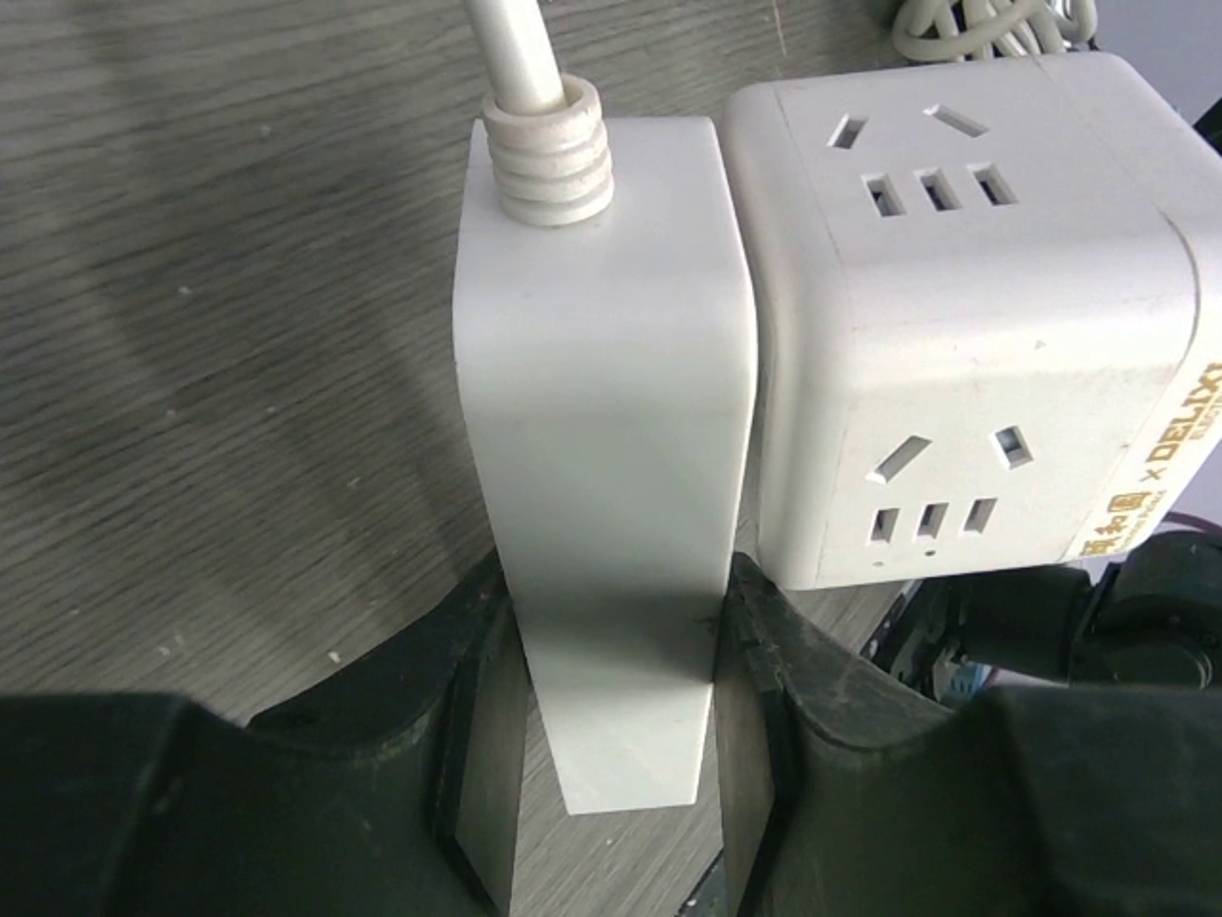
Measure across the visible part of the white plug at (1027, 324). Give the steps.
Real size ≈ 7.0 cm
Edges: (1003, 61), (1049, 561)
Size in the image = sqrt((1049 - 1003)^2 + (561 - 61)^2) = 502 px
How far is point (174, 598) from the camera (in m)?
0.146
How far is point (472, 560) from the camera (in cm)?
19.8
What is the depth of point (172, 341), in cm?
14.0
